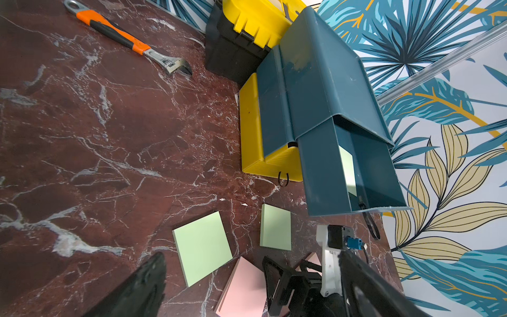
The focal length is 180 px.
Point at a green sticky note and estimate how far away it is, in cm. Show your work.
Location: (203, 248)
Edge pixels: (178, 256), (227, 241)
Size in pixels = √((227 − 178)² + (256 − 241)²) = 51 px
Real size ≈ 7.8 cm
Distance = focal length × real size / size in pixels = 180 × 7.8 / 51 = 27.5 cm
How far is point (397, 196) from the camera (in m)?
0.301
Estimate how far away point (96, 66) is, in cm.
28.5
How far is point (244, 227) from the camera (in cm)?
34.4
